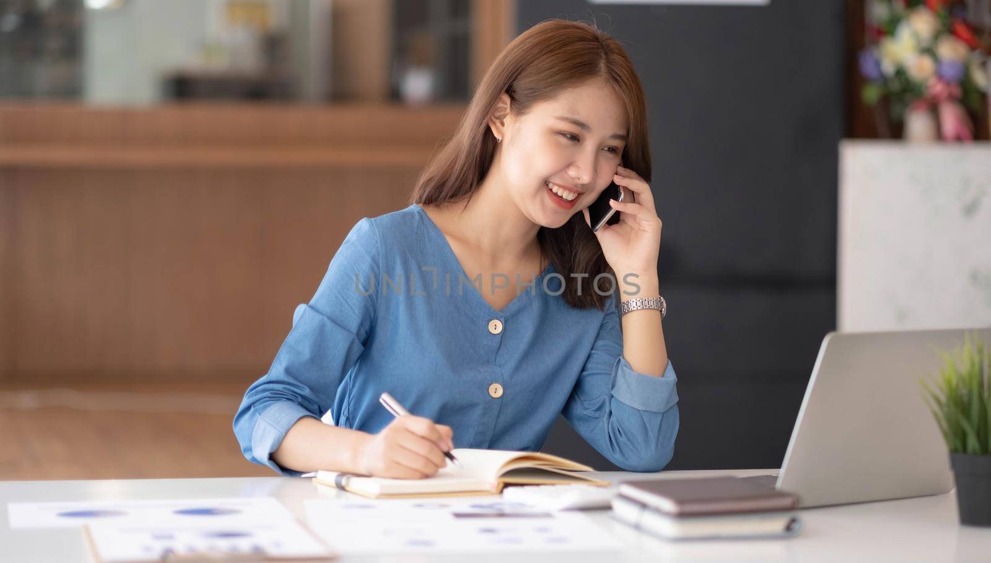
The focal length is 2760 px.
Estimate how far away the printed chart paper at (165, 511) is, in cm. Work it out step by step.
Edge pixels: (7, 516), (286, 509)
True size ~ 30.2 cm
Size in the image = sqrt((286 - 7)**2 + (516 - 509)**2) = 279 px
Distance = focal length * true size / size in the image = 2760 * 30.2 / 279 = 298.8 cm
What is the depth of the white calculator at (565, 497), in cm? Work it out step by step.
Edge pixels: (502, 497), (613, 497)
True size ~ 12.3 cm
Size in the image = 613 - 502 = 111 px
Distance = focal length * true size / size in the image = 2760 * 12.3 / 111 = 305.8 cm
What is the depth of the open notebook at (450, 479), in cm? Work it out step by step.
Edge pixels: (313, 479), (588, 466)
True size ~ 31.3 cm
Size in the image = sqrt((588 - 313)**2 + (479 - 466)**2) = 275 px
Distance = focal length * true size / size in the image = 2760 * 31.3 / 275 = 314.1 cm
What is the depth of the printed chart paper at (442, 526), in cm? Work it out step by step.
Edge pixels: (308, 526), (601, 526)
True size ~ 31.2 cm
Size in the image = 601 - 308 = 293 px
Distance = focal length * true size / size in the image = 2760 * 31.2 / 293 = 293.9 cm
